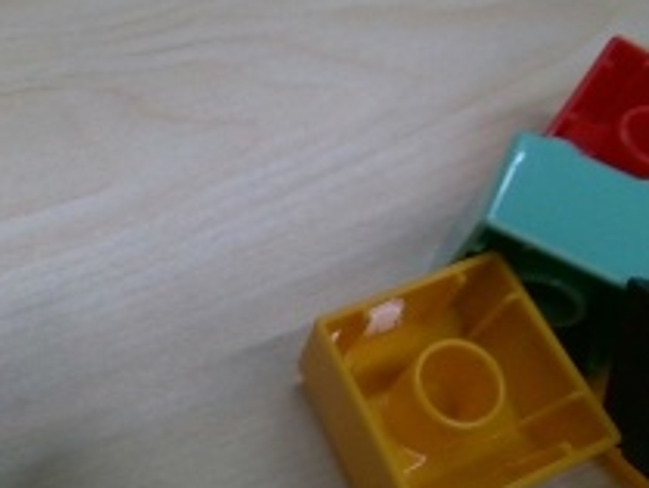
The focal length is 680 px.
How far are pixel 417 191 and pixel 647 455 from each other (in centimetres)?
6.7

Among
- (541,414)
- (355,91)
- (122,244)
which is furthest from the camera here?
(355,91)

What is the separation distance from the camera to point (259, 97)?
14.4 centimetres

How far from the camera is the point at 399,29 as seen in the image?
16.0 centimetres

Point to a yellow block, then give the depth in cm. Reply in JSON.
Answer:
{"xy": [454, 399], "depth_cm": 10.6}

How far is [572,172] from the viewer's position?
0.346 ft

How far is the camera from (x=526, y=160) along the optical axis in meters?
0.105

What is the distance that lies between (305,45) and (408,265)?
0.057 m

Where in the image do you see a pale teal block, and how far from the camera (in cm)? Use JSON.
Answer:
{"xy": [591, 219], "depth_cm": 10.2}

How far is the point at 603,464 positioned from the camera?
11.5 cm

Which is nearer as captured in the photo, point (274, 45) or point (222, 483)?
point (222, 483)

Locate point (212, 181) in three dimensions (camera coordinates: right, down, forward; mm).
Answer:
(-22, -12, 132)

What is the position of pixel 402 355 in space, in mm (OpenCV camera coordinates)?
(12, 18, 110)

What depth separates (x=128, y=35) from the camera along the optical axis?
146mm

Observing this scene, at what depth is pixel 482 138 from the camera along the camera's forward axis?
14.8 cm

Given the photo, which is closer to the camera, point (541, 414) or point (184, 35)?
point (541, 414)

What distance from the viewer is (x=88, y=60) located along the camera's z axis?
0.464 ft

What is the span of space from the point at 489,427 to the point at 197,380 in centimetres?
4.7
